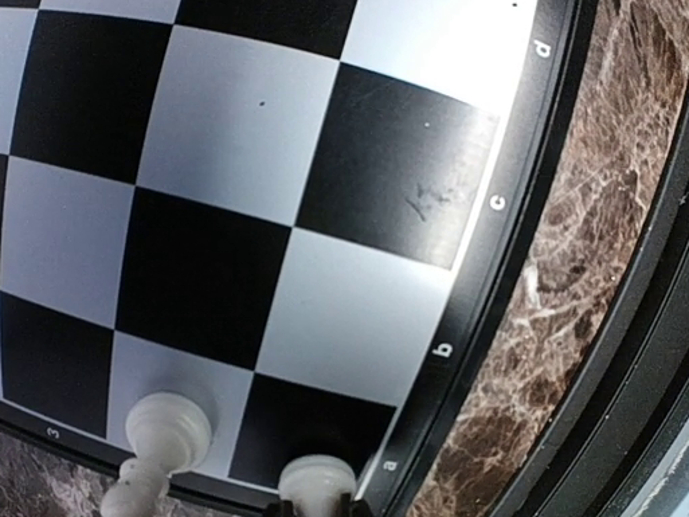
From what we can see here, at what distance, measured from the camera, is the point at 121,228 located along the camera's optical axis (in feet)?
0.272

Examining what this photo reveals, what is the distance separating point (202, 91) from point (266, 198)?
0.075 feet

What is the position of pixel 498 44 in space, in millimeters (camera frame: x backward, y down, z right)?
(-77, -40, 29)

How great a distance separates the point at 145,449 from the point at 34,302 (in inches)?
1.62

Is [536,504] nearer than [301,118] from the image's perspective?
No

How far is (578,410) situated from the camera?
0.118m

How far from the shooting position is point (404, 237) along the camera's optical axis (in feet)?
0.282

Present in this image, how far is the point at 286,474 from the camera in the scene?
0.094m

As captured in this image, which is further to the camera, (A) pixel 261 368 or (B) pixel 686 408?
(B) pixel 686 408

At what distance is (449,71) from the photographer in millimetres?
78

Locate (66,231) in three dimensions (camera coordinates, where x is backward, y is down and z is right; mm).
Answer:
(-82, -6, -57)

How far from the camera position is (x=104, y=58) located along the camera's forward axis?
7.4cm

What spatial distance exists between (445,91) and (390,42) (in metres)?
0.013

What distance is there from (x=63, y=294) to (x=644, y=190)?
0.142 m

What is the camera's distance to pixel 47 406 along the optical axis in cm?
9.3

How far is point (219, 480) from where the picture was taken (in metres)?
0.100

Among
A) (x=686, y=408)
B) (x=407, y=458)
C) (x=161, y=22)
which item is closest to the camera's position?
(x=161, y=22)

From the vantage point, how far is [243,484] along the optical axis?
0.100 m

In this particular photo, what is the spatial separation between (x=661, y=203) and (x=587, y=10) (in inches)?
2.23

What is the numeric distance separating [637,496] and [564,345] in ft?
0.264

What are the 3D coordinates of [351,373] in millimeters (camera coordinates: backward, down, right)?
(-93, 24, 2)

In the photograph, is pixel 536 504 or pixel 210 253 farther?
pixel 536 504

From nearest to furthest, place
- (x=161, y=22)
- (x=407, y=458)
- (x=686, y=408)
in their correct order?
(x=161, y=22) < (x=407, y=458) < (x=686, y=408)
